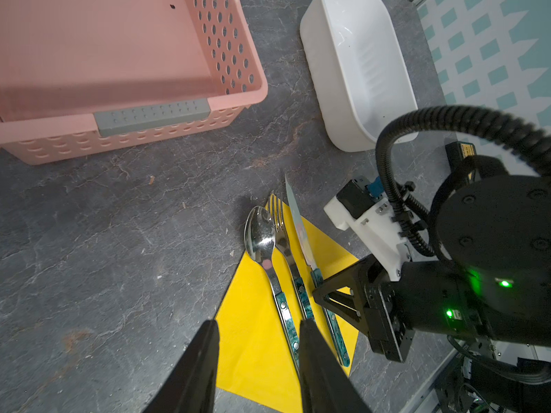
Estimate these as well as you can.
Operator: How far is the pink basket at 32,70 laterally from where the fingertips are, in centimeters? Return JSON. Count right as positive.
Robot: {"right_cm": -19.6}
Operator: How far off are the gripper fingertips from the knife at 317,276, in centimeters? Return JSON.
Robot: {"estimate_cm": 21.7}
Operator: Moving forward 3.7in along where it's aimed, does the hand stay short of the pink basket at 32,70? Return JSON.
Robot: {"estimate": true}
